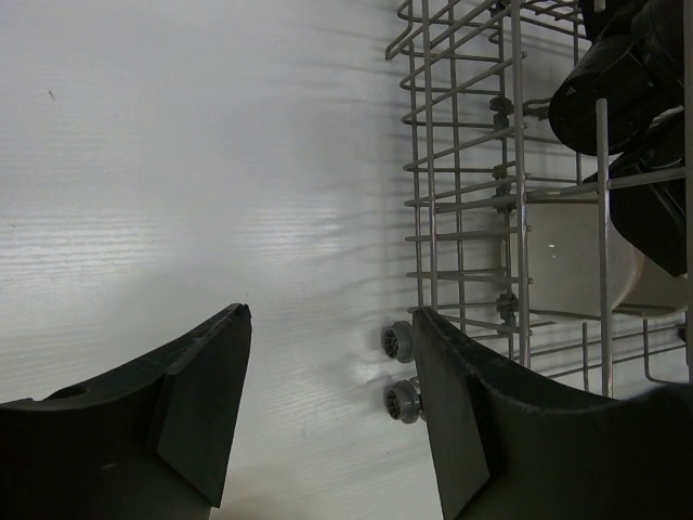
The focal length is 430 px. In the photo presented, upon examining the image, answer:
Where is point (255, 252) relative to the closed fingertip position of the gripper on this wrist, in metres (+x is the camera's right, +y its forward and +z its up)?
(-0.068, 0.180, 0.026)

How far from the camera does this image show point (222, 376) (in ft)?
0.388

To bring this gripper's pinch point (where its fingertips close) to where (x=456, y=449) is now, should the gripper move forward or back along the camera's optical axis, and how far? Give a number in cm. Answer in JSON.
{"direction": "back", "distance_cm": 5.6}

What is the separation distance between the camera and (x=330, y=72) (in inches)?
14.14

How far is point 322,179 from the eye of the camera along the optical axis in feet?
1.164

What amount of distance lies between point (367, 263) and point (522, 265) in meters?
0.156

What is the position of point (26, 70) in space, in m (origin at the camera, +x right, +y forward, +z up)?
(-0.207, 0.269, 0.125)

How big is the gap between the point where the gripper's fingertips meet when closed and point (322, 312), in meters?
0.205

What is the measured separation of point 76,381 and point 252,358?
0.117 m

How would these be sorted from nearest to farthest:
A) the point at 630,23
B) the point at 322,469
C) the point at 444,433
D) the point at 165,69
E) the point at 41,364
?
the point at 444,433, the point at 630,23, the point at 41,364, the point at 165,69, the point at 322,469

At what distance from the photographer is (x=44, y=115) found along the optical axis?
0.272 m

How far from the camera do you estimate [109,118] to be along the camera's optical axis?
0.945 feet

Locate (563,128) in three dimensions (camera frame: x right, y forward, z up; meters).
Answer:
(0.137, 0.268, 0.088)

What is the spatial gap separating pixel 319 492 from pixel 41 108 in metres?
0.347

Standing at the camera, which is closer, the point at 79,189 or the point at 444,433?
the point at 444,433

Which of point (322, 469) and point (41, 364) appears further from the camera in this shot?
point (322, 469)

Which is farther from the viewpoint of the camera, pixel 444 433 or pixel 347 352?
pixel 347 352

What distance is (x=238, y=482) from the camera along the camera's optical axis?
0.320 meters

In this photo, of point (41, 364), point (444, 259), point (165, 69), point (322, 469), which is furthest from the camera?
point (444, 259)

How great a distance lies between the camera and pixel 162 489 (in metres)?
0.082

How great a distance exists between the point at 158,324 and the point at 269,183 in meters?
0.134

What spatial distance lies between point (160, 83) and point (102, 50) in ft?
0.133

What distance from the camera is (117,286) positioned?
0.947 ft

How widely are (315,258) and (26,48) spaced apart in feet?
0.780

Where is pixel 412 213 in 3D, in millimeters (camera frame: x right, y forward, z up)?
(58, 392, 48)

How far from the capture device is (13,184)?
26.5 cm

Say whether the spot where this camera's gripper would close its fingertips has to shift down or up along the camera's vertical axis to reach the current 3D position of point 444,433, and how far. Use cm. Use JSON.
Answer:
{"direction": "down", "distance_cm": 2.6}
